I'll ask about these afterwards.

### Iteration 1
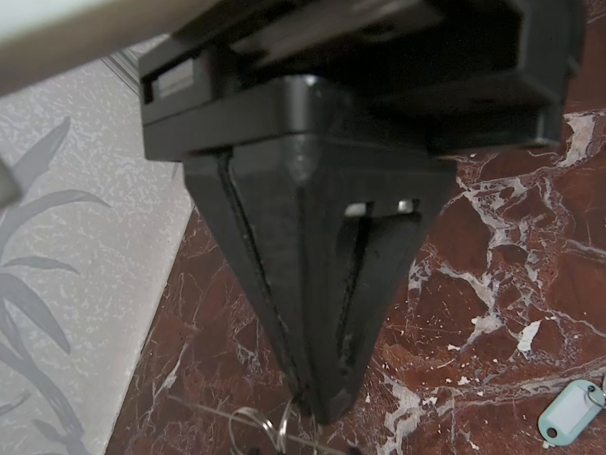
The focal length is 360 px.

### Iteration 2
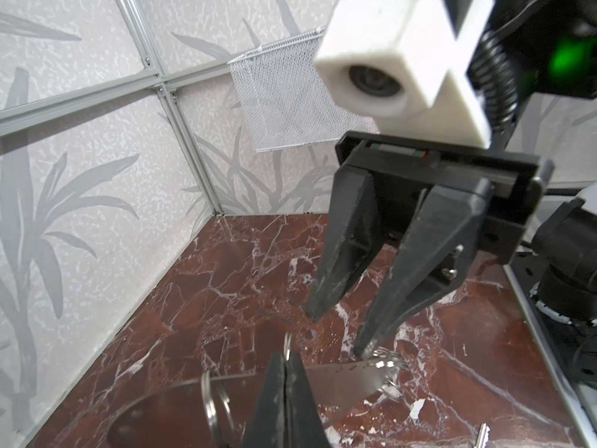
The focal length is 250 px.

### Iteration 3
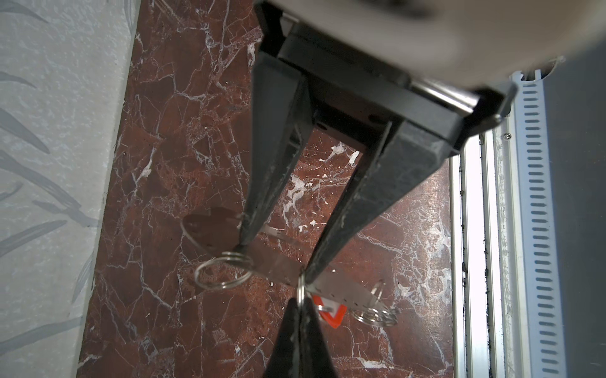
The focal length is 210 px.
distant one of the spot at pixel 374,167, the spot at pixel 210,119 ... spot at pixel 210,119
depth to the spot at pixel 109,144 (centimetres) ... 51.7
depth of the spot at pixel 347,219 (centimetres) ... 8.8
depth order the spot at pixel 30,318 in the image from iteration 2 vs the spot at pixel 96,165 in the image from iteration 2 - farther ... spot at pixel 96,165 in the image from iteration 2
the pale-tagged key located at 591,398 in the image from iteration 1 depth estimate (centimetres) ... 23.8
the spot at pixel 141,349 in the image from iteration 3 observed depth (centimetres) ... 42.0
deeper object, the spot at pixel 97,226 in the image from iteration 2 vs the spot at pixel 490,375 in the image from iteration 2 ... spot at pixel 97,226 in the image from iteration 2
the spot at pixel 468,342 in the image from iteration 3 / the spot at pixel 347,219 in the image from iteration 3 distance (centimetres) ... 37.4
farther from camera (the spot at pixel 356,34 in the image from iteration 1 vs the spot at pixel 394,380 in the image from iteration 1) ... spot at pixel 394,380 in the image from iteration 1
